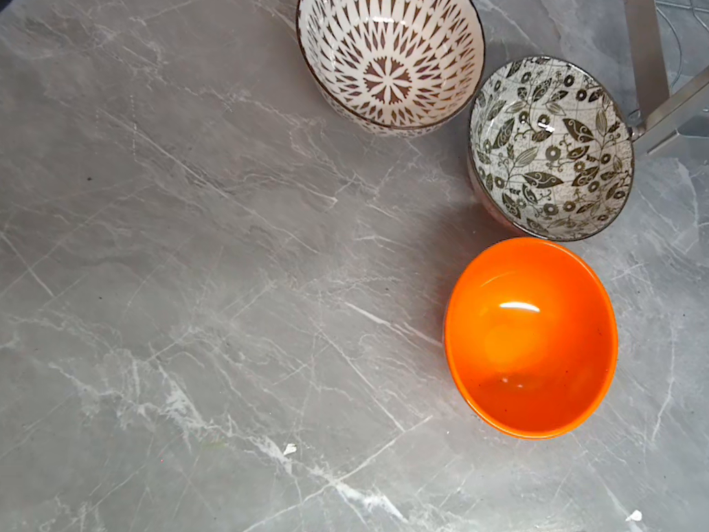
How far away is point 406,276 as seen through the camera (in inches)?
12.42

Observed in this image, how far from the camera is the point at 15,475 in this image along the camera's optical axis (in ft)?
0.922

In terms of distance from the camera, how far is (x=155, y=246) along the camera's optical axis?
1.018 ft

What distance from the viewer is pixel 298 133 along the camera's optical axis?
33.1 centimetres

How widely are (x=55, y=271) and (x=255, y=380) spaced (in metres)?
0.124

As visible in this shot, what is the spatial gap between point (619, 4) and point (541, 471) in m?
0.370

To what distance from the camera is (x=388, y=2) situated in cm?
32.2

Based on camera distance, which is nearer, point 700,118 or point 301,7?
point 301,7

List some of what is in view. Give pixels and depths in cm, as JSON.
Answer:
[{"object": "orange bowl", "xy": [529, 338], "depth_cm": 29.2}, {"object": "black-and-white leaf bowl", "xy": [553, 147], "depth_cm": 32.7}, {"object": "white lattice bowl", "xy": [388, 34], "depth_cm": 33.1}]

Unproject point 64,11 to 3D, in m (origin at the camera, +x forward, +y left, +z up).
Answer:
(0.337, 0.171, 0.144)

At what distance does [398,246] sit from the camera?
0.319 meters

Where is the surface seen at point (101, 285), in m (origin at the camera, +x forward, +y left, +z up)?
(0.304, 0.141, -0.012)

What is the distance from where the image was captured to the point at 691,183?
1.141ft

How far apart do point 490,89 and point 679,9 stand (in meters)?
0.252

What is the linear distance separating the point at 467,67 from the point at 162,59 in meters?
0.195

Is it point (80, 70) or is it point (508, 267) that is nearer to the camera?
point (508, 267)

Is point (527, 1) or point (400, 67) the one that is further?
point (527, 1)

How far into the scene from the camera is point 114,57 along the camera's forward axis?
33.3 centimetres
